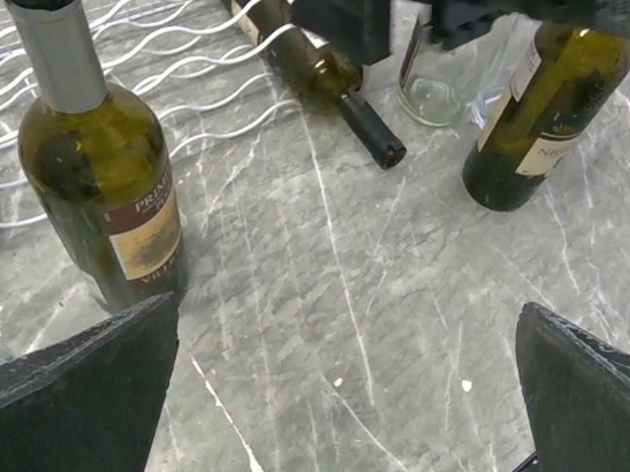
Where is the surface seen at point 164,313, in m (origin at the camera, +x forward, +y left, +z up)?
(0.142, 0.035, -0.019)

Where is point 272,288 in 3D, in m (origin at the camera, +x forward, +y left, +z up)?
(0.494, 0.034, -0.044)

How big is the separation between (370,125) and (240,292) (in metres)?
0.19

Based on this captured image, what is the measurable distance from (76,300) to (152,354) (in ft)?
1.21

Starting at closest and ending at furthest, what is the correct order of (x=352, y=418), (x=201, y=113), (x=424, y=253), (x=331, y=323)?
(x=352, y=418) < (x=331, y=323) < (x=424, y=253) < (x=201, y=113)

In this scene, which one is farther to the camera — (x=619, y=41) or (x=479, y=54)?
(x=479, y=54)

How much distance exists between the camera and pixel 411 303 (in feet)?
1.64

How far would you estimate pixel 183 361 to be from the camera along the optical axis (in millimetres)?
457

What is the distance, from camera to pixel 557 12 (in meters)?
0.26

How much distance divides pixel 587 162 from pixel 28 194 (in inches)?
21.46

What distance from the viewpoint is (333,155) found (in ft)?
1.87

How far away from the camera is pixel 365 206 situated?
0.55 m

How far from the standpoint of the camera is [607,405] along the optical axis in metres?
0.09

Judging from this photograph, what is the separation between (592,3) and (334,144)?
350 millimetres

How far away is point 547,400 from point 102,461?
8.9cm

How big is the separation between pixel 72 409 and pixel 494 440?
16.49 inches

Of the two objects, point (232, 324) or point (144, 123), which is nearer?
point (144, 123)

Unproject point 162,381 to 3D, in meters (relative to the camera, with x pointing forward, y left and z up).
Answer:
(0.143, 0.036, -0.035)

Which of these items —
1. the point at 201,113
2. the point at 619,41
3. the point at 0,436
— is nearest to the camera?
the point at 0,436

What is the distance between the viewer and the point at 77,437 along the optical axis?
0.326 feet

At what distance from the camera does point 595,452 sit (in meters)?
0.10

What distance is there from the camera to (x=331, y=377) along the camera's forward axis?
462 mm

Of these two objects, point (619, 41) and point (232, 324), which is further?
point (232, 324)
